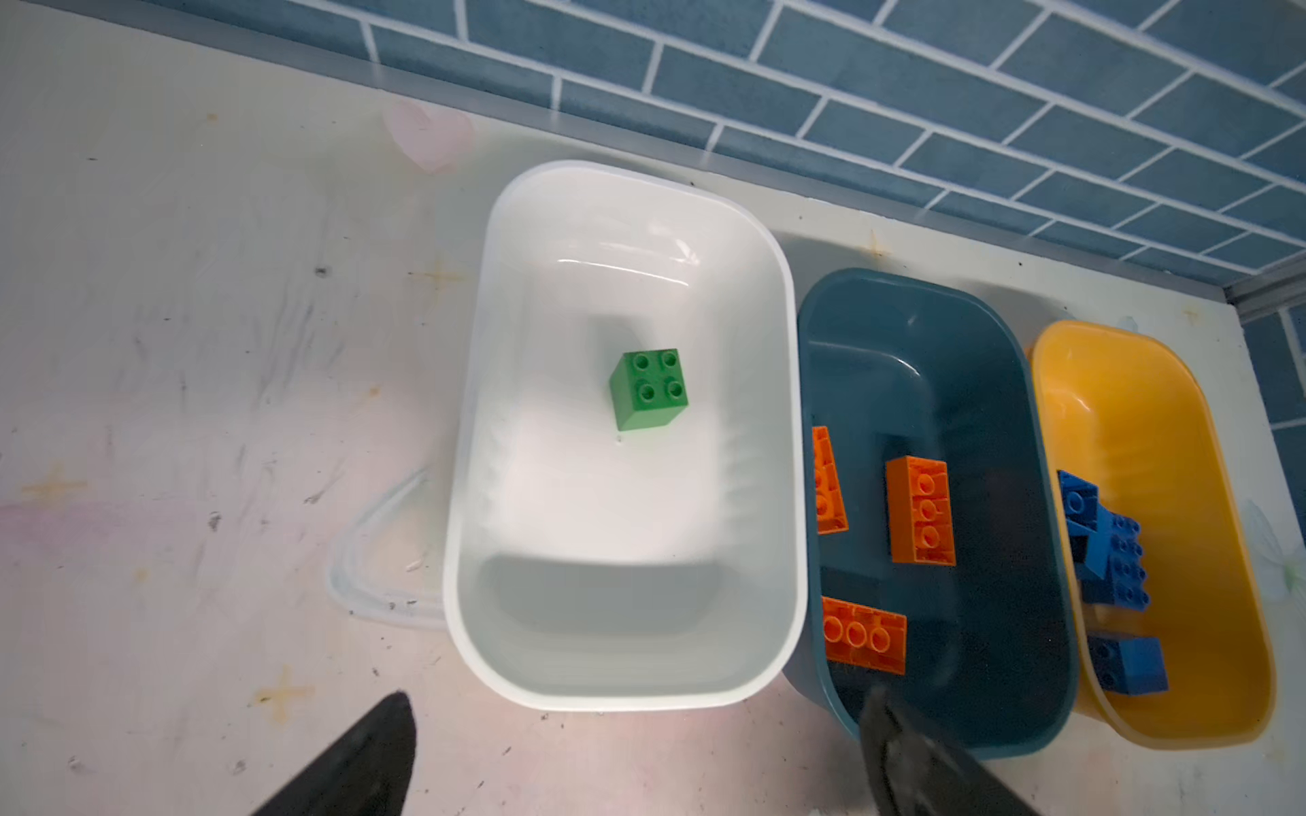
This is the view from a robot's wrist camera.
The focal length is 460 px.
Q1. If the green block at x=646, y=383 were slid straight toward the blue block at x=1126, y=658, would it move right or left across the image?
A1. Right.

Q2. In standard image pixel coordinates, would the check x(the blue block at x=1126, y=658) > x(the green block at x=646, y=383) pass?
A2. Yes.

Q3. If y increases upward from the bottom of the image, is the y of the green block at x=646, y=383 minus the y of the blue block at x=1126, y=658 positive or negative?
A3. Positive.

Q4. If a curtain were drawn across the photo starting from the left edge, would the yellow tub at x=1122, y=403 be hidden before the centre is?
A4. No.

